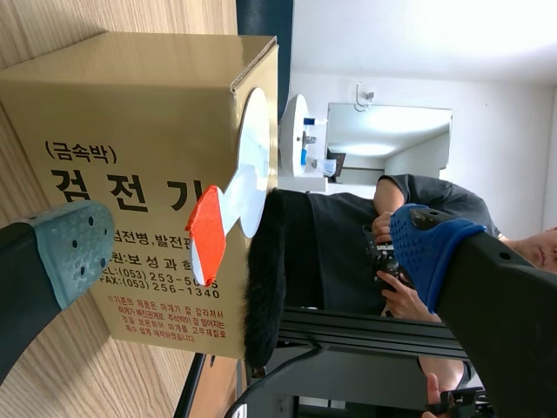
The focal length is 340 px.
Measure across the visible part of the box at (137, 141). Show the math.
Actual size ~ 19.7 cm
Edge pixels: (136, 341), (139, 34)
Size in pixels = sqrt((139 - 136)**2 + (341 - 34)**2) = 307 px
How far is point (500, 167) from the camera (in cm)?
254.5
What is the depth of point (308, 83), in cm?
272.2
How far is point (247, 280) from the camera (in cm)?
18.2
